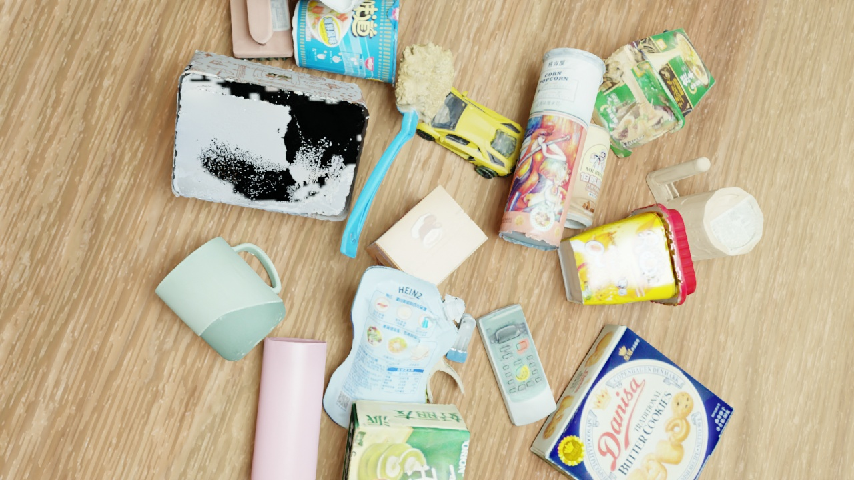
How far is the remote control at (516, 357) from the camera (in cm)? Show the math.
Opposite edges: (495, 310), (536, 422)
Actual size across the view ≈ 13.8 cm
Apparent size = sqrt((536 - 495)^2 + (422 - 310)^2) = 119 px
Focal length ≈ 610 px
Depth = focal length * actual size / apparent size = 610 * 13.8 / 119 = 70.7 cm
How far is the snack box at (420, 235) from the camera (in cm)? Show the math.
Opposite edges: (379, 264), (452, 197)
Actual size across the view ≈ 10.7 cm
Apparent size = sqrt((452 - 379)^2 + (264 - 197)^2) = 99 px
Depth = focal length * actual size / apparent size = 610 * 10.7 / 99 = 65.9 cm
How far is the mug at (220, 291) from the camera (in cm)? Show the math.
Opposite edges: (190, 253), (268, 334)
Actual size across the view ≈ 11.6 cm
Apparent size = sqrt((268 - 190)^2 + (334 - 253)^2) = 112 px
Depth = focal length * actual size / apparent size = 610 * 11.6 / 112 = 63.2 cm
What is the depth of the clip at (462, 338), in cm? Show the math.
Opposite edges: (472, 316), (454, 362)
Actual size across the view ≈ 5.6 cm
Apparent size = sqrt((472 - 454)^2 + (362 - 316)^2) = 49 px
Depth = focal length * actual size / apparent size = 610 * 5.6 / 49 = 69.7 cm
